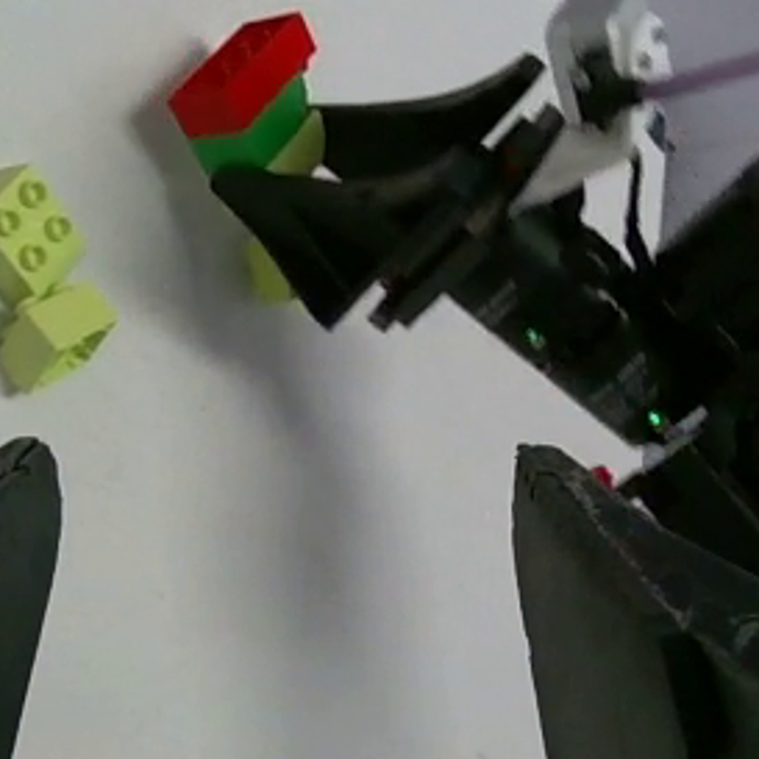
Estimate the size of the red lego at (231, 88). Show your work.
True span ≈ 7.0 cm
Endpoints: (186, 134), (302, 18)
Span in pixels = sqrt((302 - 186)^2 + (134 - 18)^2) = 164 px
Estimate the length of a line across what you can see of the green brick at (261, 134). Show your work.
True span ≈ 5.2 cm
Endpoints: (203, 168), (306, 108)
Span in pixels = sqrt((306 - 203)^2 + (168 - 108)^2) = 119 px
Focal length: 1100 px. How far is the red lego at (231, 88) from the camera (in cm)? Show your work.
Distance = focal length * true span / span in pixels = 1100 * 7.0 / 164 = 47.0 cm
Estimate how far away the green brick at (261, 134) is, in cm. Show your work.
Distance = focal length * true span / span in pixels = 1100 * 5.2 / 119 = 48.1 cm
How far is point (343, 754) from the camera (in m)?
0.566
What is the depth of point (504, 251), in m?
0.411
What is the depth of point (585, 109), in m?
0.369
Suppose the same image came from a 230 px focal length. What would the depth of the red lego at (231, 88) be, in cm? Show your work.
Distance = focal length * true span / span in pixels = 230 * 7.0 / 164 = 9.8 cm
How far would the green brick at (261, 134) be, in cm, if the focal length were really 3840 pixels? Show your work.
Distance = focal length * true span / span in pixels = 3840 * 5.2 / 119 = 167.8 cm
